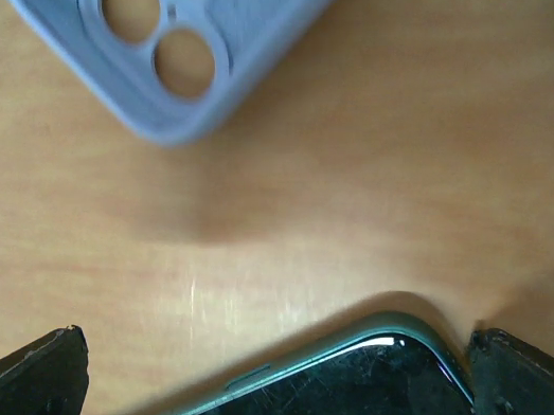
* **left-right and up-down from the gripper axis to the phone at 377,391:** 25mm right and 14mm down
* **up/down move to align with the lilac case at 257,0 (tool frame):** 72mm up
* **remaining gripper advance to the lilac case at 257,0:** 20mm
* **the lilac case at 257,0 offset from gripper (L/R):** 4mm left
* **lens-to-phone at 377,391 distance:** 102mm
